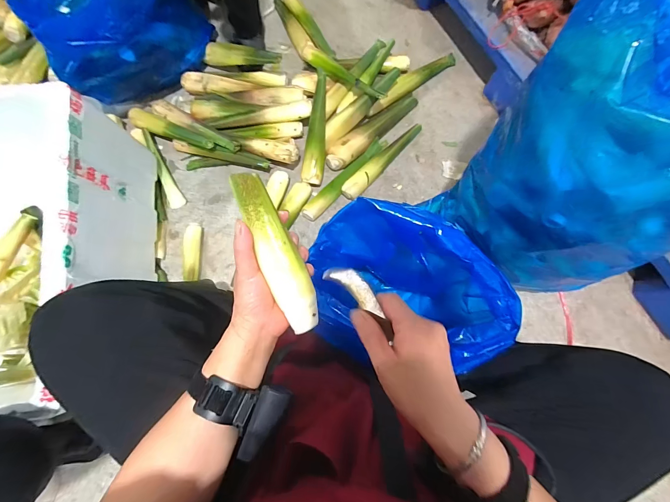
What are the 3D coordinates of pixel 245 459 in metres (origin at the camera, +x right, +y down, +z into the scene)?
(-0.086, 0.199, 0.290)

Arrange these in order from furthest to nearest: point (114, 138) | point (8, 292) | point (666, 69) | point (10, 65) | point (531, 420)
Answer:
point (10, 65)
point (8, 292)
point (114, 138)
point (531, 420)
point (666, 69)

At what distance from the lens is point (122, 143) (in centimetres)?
69.0

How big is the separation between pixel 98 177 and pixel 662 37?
887 mm

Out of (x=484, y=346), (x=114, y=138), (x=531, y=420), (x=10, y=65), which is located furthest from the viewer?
(x=10, y=65)

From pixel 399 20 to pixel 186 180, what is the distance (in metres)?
0.876

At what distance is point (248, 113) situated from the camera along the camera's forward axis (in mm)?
890

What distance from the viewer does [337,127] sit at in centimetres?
87.3

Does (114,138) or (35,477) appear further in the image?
(114,138)

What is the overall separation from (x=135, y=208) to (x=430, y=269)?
69.4 centimetres

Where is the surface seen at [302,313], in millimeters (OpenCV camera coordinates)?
(-35, 67, 327)

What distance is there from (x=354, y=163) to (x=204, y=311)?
59.7cm

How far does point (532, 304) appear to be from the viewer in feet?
2.609

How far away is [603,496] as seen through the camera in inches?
13.97

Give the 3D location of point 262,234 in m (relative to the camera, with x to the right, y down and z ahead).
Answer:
(-0.075, -0.017, 0.313)

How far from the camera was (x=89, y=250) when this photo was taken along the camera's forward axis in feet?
1.924

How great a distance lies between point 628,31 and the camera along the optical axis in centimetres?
32.8

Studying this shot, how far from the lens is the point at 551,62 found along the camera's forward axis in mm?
434

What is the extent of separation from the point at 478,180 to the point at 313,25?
0.758m

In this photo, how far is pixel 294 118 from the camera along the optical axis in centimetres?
88.1

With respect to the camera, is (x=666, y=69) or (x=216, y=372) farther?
(x=666, y=69)

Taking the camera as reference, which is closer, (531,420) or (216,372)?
(216,372)

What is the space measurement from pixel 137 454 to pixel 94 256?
46.9 cm
